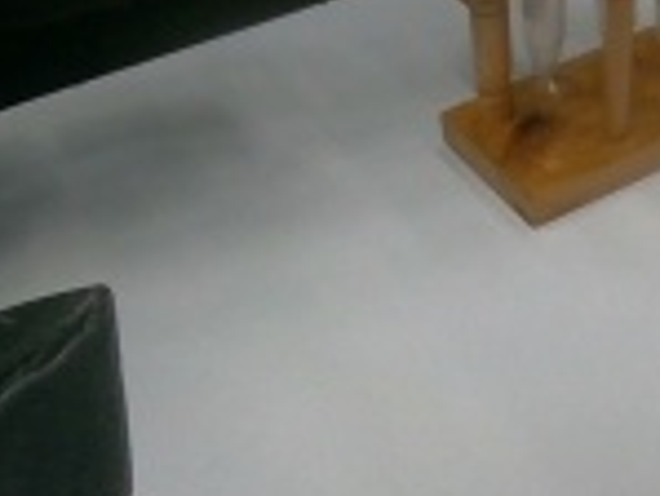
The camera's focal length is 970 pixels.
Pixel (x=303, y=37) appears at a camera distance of 0.48 m.
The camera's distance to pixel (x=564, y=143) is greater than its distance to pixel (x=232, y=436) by 0.05 m.
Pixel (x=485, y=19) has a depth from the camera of 0.34 m.
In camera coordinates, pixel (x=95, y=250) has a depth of 0.38 m.
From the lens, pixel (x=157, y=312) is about 0.35 m away.
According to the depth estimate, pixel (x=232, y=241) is 0.37 m from the camera.
